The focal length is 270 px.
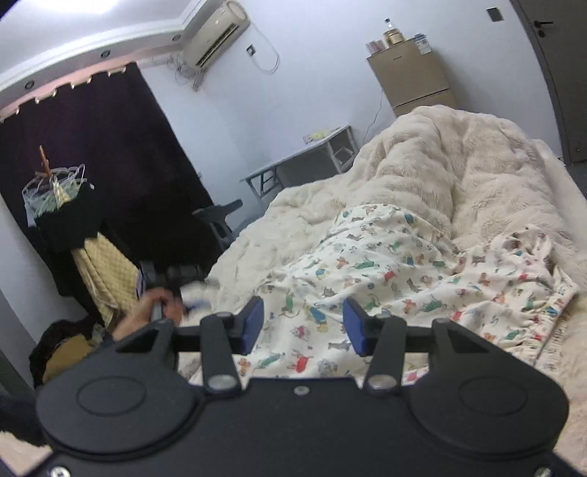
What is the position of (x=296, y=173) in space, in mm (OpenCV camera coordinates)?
(-64, -627, 2474)

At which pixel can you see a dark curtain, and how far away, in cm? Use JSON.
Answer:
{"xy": [92, 154], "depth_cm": 160.3}

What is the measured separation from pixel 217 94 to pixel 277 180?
1212mm

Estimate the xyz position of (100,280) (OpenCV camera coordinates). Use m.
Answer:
(-1.076, 0.208, 1.140)

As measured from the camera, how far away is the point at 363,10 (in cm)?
136.1

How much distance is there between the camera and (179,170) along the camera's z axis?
220.8cm

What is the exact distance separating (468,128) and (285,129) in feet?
6.79

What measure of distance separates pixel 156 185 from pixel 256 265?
1.65 meters

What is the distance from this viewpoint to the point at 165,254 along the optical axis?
2.00 m

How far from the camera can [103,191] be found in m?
1.66

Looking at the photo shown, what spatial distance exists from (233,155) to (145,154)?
1016 mm

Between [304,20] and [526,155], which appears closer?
[526,155]

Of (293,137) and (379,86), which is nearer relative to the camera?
(379,86)

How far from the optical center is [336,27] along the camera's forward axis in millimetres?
1546

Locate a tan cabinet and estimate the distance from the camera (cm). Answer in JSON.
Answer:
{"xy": [410, 80], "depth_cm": 122.2}

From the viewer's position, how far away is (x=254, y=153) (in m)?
2.76

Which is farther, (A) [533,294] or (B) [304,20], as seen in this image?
(B) [304,20]

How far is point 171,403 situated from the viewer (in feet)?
0.15

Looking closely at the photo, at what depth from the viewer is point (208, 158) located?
2.56 metres

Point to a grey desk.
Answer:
[304,161]

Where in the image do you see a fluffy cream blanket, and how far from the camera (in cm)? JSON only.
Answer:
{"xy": [459, 157], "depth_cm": 52.3}
